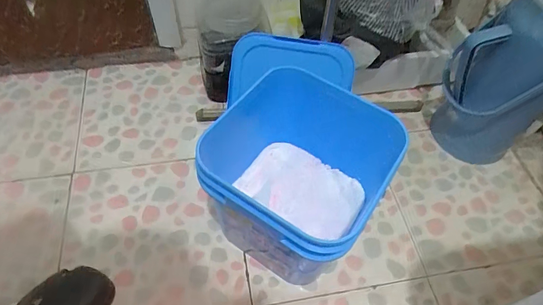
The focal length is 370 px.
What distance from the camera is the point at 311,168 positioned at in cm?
69.2

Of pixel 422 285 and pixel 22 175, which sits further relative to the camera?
pixel 22 175

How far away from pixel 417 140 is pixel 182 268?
0.550 m

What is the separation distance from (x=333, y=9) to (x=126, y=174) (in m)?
0.510

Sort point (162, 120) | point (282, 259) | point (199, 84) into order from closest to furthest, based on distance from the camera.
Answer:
point (282, 259) < point (162, 120) < point (199, 84)

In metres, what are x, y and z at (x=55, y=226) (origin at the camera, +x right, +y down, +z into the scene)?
(-0.395, 0.136, 0.679)

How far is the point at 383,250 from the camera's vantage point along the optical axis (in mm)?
666

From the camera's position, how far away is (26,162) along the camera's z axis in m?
0.772

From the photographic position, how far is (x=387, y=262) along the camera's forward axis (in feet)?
2.142

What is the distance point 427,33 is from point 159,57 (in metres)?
0.640

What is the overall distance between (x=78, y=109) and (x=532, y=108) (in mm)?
917

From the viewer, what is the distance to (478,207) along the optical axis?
73.5cm

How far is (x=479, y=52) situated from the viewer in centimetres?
61.8

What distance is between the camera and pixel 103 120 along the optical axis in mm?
846

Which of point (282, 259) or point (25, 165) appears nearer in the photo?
point (282, 259)

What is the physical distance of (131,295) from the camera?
0.602 meters

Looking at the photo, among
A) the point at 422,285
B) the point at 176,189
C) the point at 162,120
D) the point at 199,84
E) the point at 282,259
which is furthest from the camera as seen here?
the point at 199,84

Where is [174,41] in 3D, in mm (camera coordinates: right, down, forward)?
(-277, -318, 1061)

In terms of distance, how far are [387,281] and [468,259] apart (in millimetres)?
161

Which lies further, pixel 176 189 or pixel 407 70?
pixel 407 70

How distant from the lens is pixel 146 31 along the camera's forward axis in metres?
0.974

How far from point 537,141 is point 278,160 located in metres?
0.602

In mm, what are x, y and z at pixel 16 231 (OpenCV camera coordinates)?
(-459, 142, 666)
